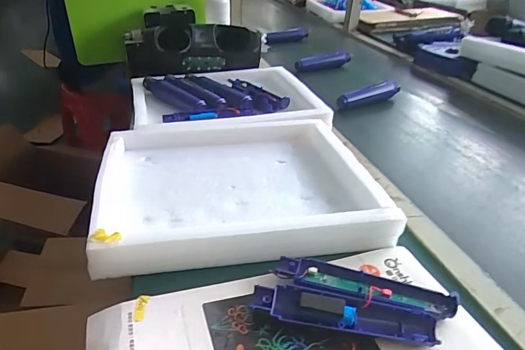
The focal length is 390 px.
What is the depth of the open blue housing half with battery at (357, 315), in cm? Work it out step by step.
Edge pixels: (252, 297), (435, 329)
Physical span ≈ 17.5 cm
Span in the image = √((435 − 252)² + (329 − 297)²) = 186 px
Depth = focal length × physical span ÷ span in the image = 390 × 17.5 ÷ 186 = 36.7 cm
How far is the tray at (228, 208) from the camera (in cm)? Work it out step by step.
Edge pixels: (86, 248), (405, 214)
Physical span ≈ 44.3 cm
Span in the image = √((405 − 86)² + (248 − 214)²) = 321 px
Depth = focal length × physical span ÷ span in the image = 390 × 44.3 ÷ 321 = 53.8 cm
